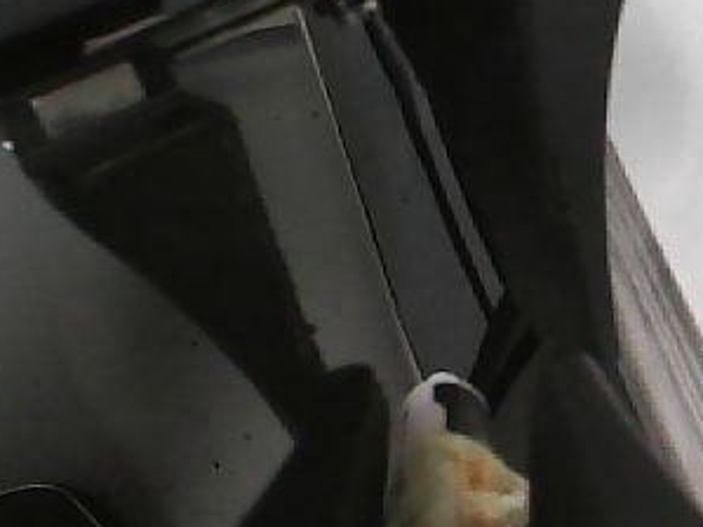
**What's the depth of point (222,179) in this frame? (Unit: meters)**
~0.143 m

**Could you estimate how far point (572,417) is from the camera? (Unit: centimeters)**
~9.7 cm

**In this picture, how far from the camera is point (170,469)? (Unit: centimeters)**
~116.3 cm

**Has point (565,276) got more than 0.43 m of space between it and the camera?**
no

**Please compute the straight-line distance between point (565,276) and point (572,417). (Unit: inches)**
~3.3 in

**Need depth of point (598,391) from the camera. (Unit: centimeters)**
~10.2 cm

